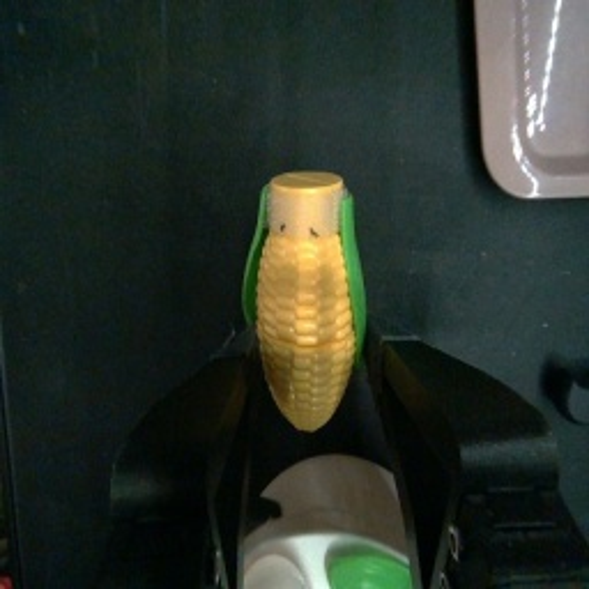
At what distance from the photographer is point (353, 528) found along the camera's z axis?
13.4 cm

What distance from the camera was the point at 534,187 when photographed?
0.147m

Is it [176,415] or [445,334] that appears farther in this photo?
[445,334]

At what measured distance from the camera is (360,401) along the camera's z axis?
0.168 metres

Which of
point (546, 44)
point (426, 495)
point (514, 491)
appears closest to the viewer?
point (514, 491)

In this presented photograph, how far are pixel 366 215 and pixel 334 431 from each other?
7.7 cm

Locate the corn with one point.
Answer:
[307,311]

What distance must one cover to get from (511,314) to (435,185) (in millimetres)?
54

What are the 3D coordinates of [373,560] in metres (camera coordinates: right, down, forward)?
(0.028, 0.073, 0.130)

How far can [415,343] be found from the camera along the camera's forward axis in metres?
0.112

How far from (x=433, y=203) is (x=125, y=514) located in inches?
5.56

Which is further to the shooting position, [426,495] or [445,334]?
[445,334]

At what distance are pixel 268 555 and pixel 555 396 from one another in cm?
13.4

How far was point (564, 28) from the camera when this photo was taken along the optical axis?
0.469ft

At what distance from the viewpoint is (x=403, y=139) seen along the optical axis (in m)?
0.156

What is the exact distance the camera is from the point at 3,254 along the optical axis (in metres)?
0.188

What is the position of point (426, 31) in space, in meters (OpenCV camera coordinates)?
(0.055, -0.083, 0.151)

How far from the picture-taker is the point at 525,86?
146 mm
